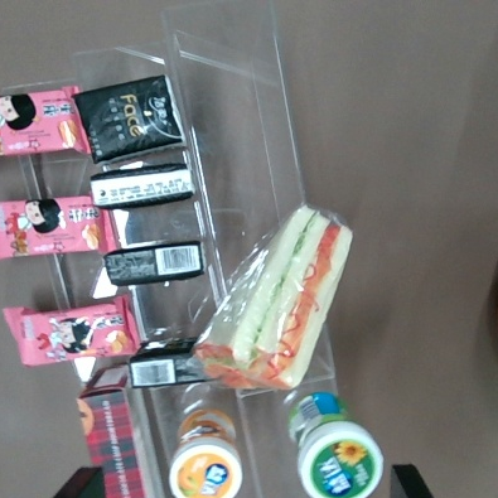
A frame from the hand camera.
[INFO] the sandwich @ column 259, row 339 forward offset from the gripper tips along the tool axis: 12.4 cm
